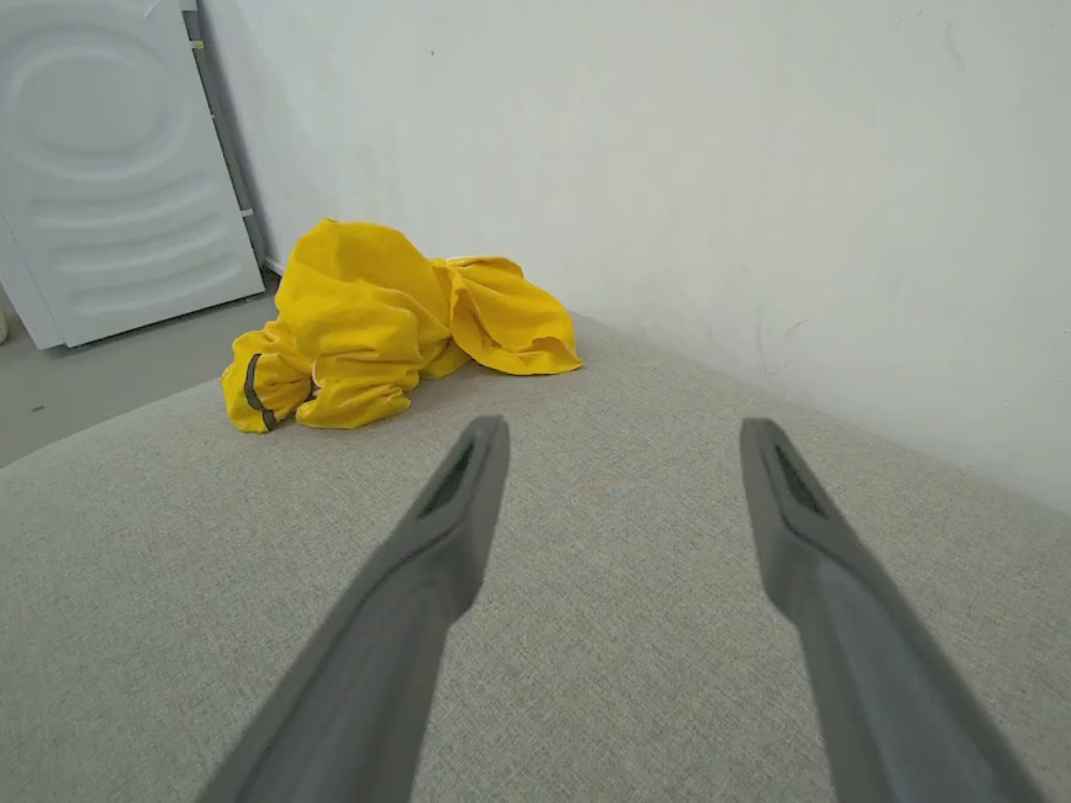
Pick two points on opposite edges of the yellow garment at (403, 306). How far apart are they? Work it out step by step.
True span ≈ 20.3 cm
Edges: (233, 351), (522, 275)
Apparent span = √((522 - 233)² + (351 - 275)²) = 299 px
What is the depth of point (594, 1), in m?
0.567
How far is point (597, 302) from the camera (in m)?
0.731
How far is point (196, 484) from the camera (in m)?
0.342
